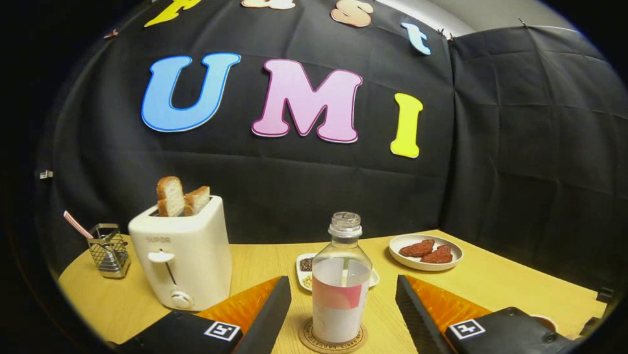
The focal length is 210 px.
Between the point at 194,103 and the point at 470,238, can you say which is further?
the point at 470,238

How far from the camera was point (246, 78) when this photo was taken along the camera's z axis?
0.535 meters

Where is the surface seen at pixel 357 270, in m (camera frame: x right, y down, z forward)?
(0.035, 0.091, 0.162)

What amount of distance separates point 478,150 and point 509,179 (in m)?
0.237

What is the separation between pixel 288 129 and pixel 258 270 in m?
0.425

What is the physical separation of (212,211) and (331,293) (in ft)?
0.688

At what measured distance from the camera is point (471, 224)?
0.803m

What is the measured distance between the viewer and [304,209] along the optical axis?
2.074 feet

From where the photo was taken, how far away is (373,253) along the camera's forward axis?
1.534ft

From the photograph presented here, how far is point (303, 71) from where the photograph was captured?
23.40 inches

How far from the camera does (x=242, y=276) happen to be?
349 millimetres

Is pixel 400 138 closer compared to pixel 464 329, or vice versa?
pixel 464 329

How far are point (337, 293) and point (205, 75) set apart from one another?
0.653 m

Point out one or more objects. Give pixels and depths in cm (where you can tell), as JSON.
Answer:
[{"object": "wire basket", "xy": [109, 249]}, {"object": "wooden table", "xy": [510, 284], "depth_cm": 25.5}, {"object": "toaster", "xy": [181, 257], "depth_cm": 19.9}, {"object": "dark wall cloth", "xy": [530, 148]}, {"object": "coaster", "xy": [333, 341], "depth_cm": 17.3}]

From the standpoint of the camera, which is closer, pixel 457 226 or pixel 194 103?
pixel 194 103

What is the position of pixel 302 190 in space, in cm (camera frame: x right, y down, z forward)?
(-3.4, 4.4, 62.6)

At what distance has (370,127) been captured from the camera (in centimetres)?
70.5

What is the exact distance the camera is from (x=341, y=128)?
0.660 m
